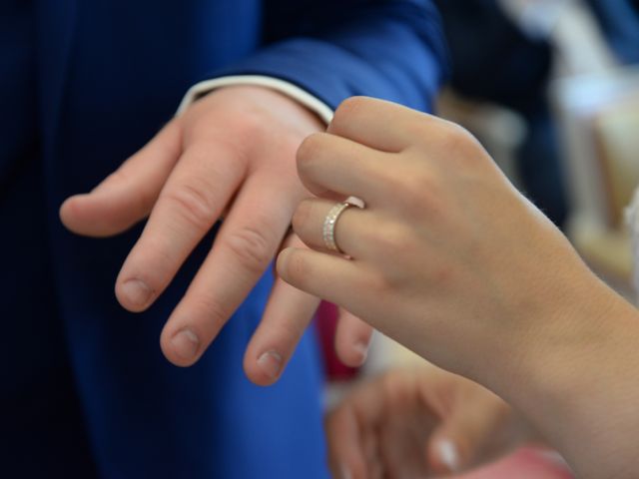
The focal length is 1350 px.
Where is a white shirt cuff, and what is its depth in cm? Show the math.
Pixel: (259, 83)
Edge pixels: (191, 87), (330, 109)
Size in pixels = √((330 − 191)² + (109 − 87)²) = 141 px
Actual size ≈ 6.4 cm
Distance from the camera = focal length × actual size / size in pixels = 1350 × 6.4 / 141 = 61.3 cm
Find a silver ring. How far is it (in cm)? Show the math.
Pixel: (332, 224)
Edge pixels: (327, 248), (339, 203)
Size in pixels = √((339 − 327)² + (248 − 203)²) = 47 px
Actual size ≈ 1.8 cm
Distance from the camera = focal length × actual size / size in pixels = 1350 × 1.8 / 47 = 51.7 cm
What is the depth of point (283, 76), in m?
0.61
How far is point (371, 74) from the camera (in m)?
0.65
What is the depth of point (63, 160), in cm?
62.0
